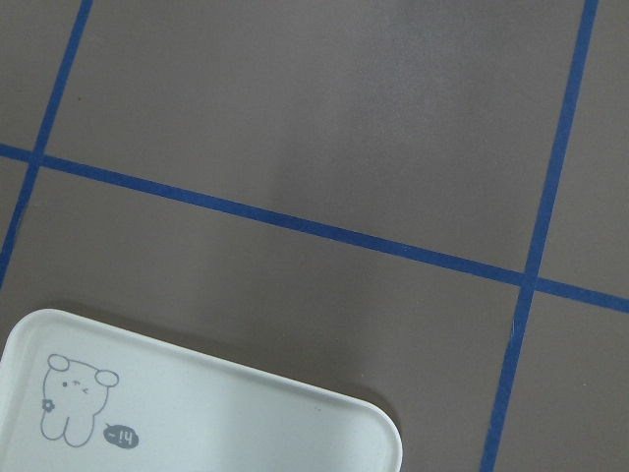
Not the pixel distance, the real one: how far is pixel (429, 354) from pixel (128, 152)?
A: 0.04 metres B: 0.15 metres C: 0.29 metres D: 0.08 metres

C

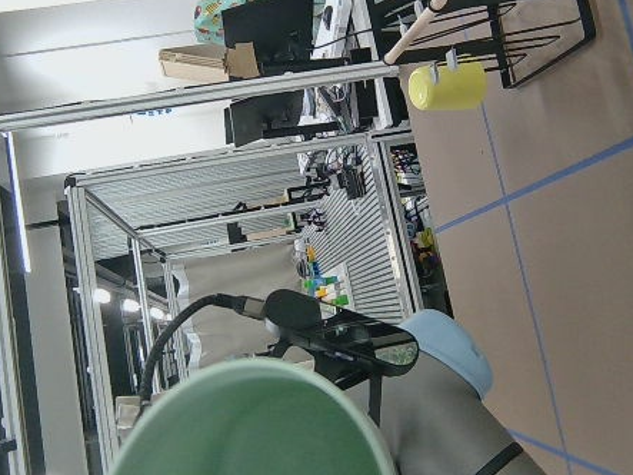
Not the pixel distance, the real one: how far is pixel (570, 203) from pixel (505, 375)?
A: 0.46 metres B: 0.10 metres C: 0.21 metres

A

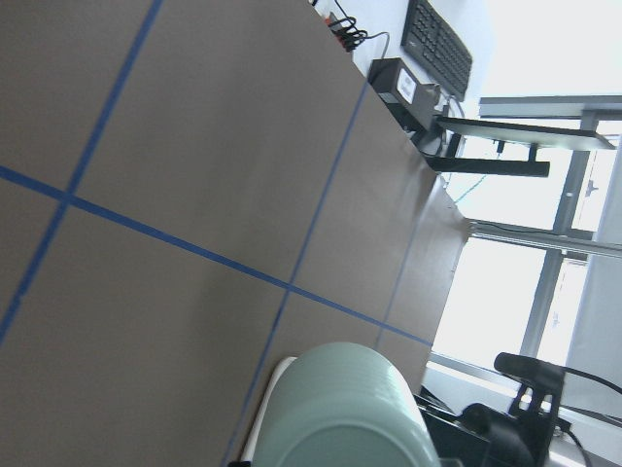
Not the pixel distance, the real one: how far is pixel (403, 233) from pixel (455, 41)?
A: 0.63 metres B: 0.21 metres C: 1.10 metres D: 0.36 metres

A

